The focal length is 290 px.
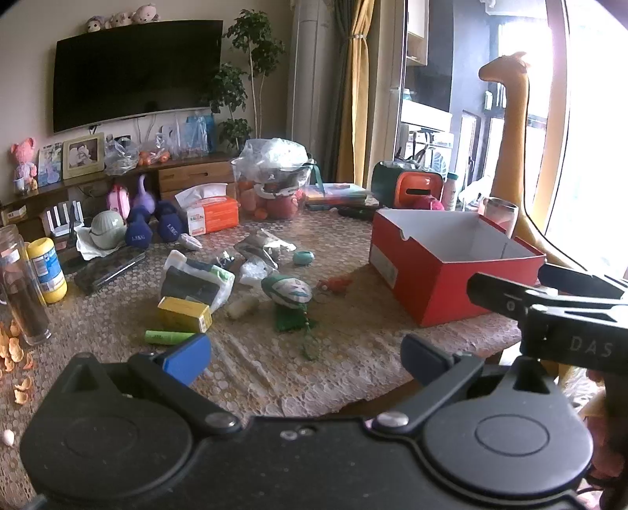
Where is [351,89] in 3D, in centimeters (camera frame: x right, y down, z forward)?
(26.4, -108.4, 152.6)

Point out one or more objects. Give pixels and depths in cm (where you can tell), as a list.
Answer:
- orange-green holder (408,186): 78.5 cm
- tissue box (212,214): 62.8 cm
- glass jar (20,286)
- red toy (334,285): 46.4 cm
- open red box (440,275): 34.8 cm
- green tube (167,336): 33.1 cm

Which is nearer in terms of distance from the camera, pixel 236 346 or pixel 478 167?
pixel 236 346

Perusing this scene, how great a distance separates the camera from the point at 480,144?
2.423 meters

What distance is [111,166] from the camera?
1330 mm

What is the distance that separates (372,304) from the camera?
0.443 metres

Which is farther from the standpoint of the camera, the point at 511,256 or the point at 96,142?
the point at 96,142

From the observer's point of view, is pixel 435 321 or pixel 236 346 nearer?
pixel 236 346

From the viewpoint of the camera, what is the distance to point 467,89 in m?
2.013

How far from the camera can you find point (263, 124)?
1.838m

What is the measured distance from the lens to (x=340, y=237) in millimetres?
665

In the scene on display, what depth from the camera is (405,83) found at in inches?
65.82

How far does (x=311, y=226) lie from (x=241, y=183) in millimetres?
210

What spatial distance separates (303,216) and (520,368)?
28.57 inches

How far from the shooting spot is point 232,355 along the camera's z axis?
33.4 centimetres

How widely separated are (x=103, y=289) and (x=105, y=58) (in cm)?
180.6

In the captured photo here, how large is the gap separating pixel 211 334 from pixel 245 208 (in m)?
0.445

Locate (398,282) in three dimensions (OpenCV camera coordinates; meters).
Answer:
(0.144, 0.024, 0.449)
